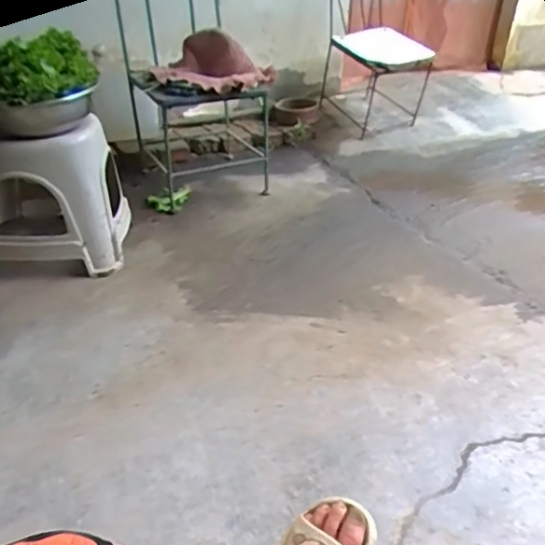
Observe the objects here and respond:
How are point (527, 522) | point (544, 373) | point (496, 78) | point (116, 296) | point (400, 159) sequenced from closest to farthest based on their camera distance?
point (527, 522)
point (544, 373)
point (116, 296)
point (400, 159)
point (496, 78)

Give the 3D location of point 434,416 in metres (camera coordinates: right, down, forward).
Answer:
(0.283, 0.252, 0.976)

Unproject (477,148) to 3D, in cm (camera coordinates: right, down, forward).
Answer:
(70.7, -42.7, 192.4)

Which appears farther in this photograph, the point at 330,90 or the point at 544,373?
the point at 330,90

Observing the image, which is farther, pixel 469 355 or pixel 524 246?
pixel 524 246

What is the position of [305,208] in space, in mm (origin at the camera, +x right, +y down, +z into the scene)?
(92, -178, 1550)

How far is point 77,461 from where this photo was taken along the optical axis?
32.83 inches

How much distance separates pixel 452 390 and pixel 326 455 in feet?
0.970

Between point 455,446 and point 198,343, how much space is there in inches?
19.80

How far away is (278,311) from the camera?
1.198m

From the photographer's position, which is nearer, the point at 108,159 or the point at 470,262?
the point at 108,159

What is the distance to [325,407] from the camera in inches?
37.82

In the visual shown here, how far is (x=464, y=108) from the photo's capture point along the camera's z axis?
2129mm

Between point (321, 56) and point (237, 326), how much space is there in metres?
1.195

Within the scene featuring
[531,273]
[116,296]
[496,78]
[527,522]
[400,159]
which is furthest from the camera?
[496,78]

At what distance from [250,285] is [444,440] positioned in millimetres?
527

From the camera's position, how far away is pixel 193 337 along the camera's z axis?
1108 mm

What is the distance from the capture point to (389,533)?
2.578ft

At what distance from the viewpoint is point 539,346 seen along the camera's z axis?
1107 millimetres

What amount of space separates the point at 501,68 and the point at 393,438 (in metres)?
2.057

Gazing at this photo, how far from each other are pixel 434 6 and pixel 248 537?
2198 mm

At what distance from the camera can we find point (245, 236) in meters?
1.427

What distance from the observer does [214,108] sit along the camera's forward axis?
71.37 inches
